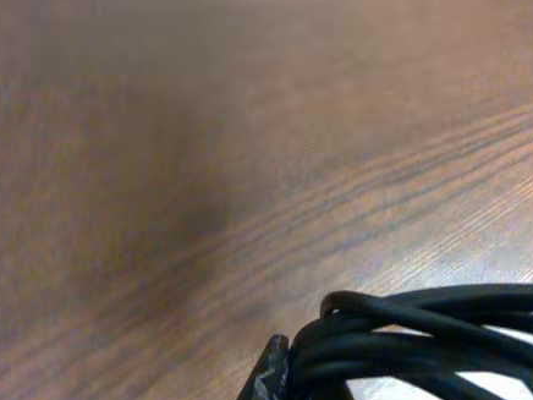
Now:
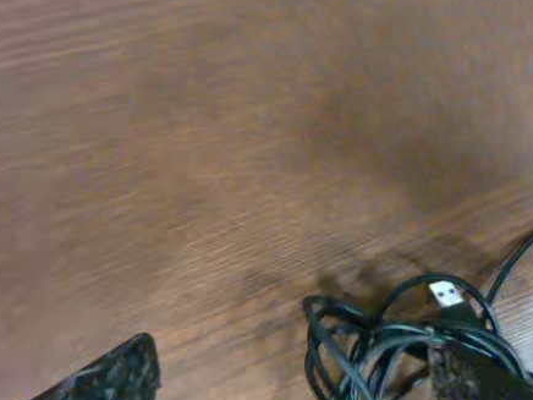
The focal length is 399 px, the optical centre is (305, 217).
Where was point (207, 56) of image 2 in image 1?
out of view
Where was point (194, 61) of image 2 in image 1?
out of view
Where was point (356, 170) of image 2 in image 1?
[44, 218]
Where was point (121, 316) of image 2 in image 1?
out of view
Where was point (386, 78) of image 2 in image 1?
[89, 99]
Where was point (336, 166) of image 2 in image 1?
[12, 215]
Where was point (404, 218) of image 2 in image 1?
[120, 274]
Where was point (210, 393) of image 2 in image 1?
out of view
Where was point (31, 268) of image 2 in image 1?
out of view
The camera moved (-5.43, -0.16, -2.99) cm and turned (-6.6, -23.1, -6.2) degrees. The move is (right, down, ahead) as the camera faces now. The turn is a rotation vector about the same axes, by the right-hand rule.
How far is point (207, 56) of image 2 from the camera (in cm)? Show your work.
In image 1: out of view, so can't triangulate
Depth ≈ 19.8 cm
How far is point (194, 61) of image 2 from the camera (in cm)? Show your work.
In image 1: out of view, so can't triangulate
Depth ≈ 19.7 cm
